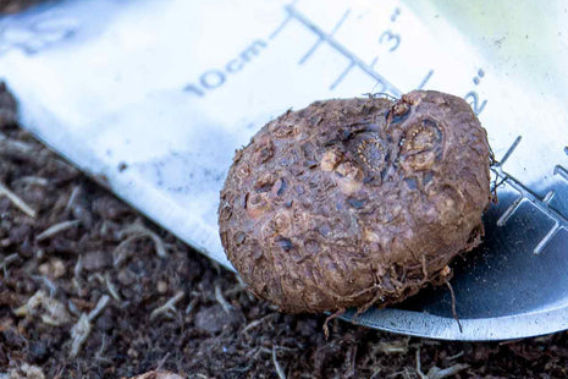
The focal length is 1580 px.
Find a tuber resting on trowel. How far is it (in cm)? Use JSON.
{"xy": [356, 199], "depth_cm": 29.6}
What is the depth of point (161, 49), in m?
0.37
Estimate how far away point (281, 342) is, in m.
0.33
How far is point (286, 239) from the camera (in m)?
0.30
